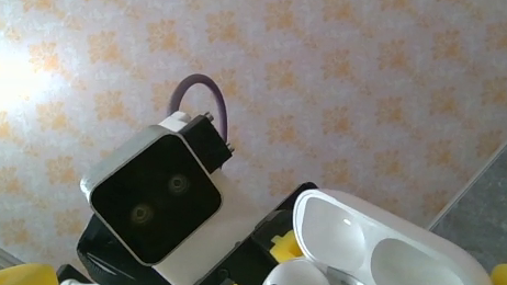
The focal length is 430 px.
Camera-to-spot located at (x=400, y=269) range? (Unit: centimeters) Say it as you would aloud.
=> ten centimetres
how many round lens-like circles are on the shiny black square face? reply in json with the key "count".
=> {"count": 2}
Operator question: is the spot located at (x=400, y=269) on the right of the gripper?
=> yes
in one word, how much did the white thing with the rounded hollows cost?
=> unknown
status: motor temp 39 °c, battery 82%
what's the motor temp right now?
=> it's 39 °c
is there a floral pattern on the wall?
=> yes, the wall has a floral pattern on it.
